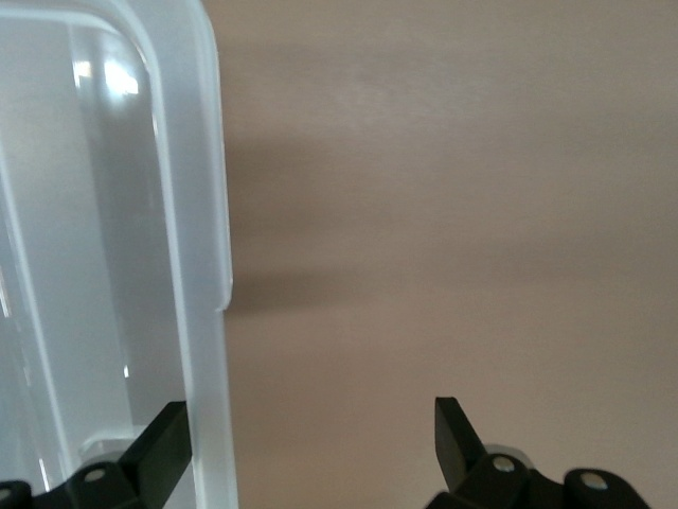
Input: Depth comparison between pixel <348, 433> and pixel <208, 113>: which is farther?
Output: I think pixel <348, 433>.
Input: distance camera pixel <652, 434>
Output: The camera is 376 mm from pixel <652, 434>.
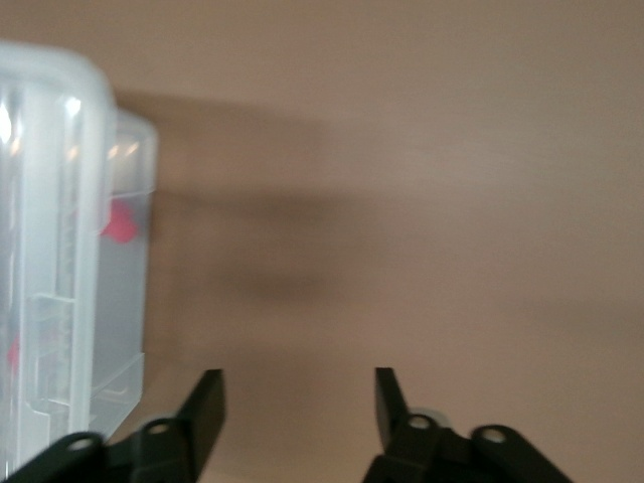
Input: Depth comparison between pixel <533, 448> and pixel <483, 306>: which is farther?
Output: I think pixel <483, 306>.
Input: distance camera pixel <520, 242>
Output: The camera is 369 mm from pixel <520, 242>.
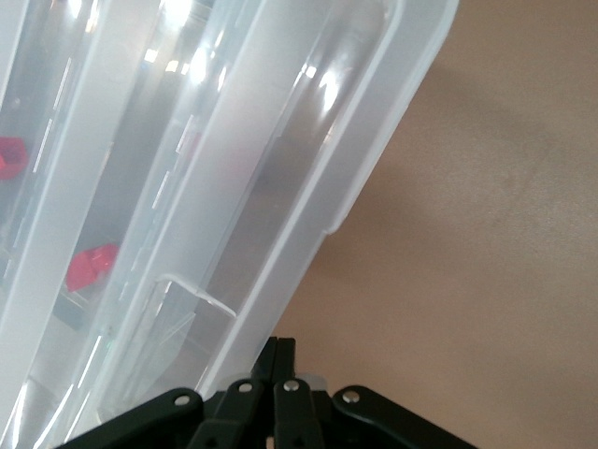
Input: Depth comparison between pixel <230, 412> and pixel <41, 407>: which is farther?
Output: I think pixel <41, 407>.
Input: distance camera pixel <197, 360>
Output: The camera is 208 mm from pixel <197, 360>.
